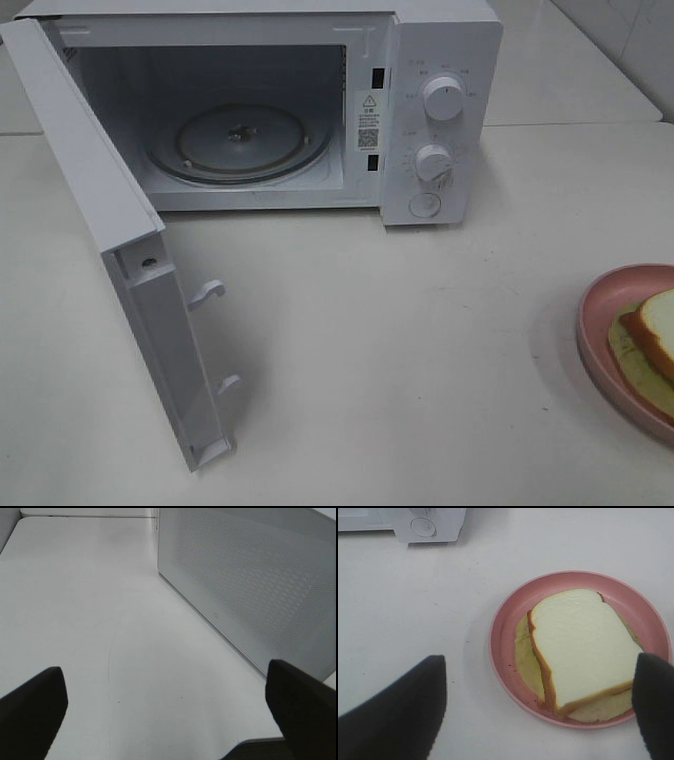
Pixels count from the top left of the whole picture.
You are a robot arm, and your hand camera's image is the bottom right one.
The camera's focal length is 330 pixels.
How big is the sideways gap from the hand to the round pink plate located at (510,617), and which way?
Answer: 3.2 centimeters left
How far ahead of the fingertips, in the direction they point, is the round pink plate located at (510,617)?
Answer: 28.5 centimeters
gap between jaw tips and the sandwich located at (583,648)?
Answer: 23.9 centimeters
